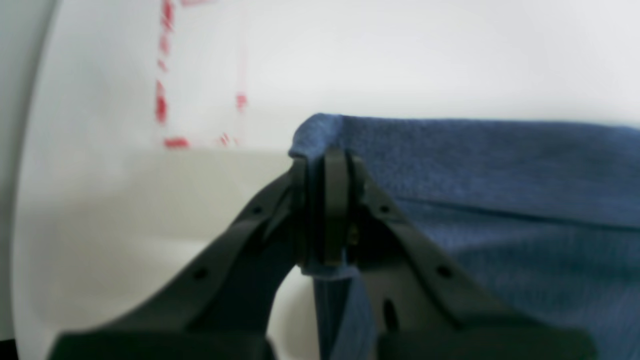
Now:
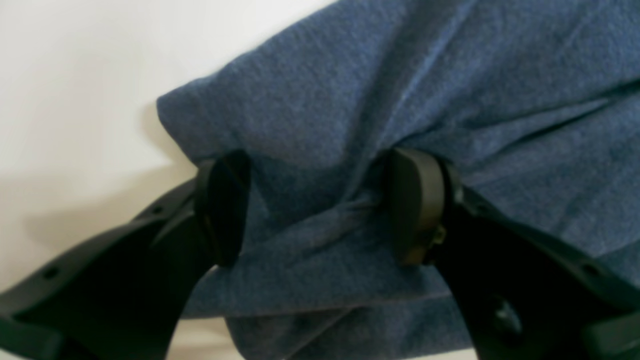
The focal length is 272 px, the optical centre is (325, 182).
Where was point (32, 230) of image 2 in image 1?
out of view
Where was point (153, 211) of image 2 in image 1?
on the gripper
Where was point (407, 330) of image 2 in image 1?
out of view
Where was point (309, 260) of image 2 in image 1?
out of view
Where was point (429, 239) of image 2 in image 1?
moved
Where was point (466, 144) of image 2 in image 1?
out of view
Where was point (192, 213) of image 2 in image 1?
on the gripper
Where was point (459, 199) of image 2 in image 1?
on the gripper
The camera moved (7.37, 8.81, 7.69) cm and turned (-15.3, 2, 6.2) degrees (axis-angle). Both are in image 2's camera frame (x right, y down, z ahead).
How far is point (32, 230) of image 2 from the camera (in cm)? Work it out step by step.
Match in image 1: out of view, so can't triangulate
Depth ≈ 14.8 cm
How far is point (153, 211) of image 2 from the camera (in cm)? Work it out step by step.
Match in image 1: it moves with the camera, so can't triangulate
Depth ≈ 7.6 cm
